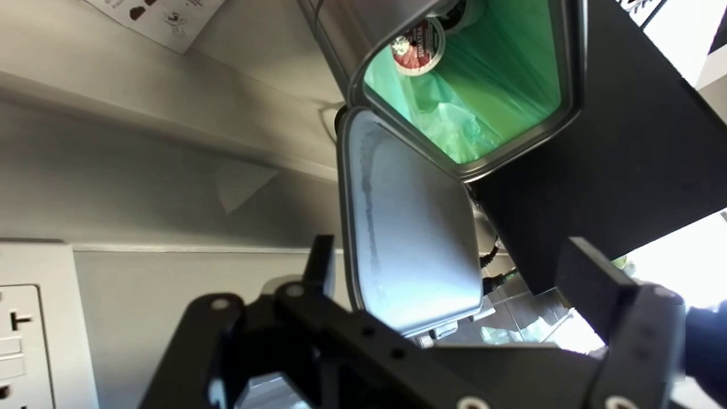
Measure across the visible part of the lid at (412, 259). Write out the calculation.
True size ≈ 10.5 cm
Endpoints: (404, 143), (418, 332)
Apparent size = sqrt((418 - 404)^2 + (332 - 143)^2) = 190 px
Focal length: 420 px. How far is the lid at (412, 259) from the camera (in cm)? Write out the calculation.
Distance = focal length * true size / apparent size = 420 * 10.5 / 190 = 23.2 cm
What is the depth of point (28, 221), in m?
0.214
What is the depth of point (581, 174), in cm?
43.7
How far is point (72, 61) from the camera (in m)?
0.275
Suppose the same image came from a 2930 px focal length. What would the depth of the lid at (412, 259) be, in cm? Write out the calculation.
Distance = focal length * true size / apparent size = 2930 * 10.5 / 190 = 161.9 cm
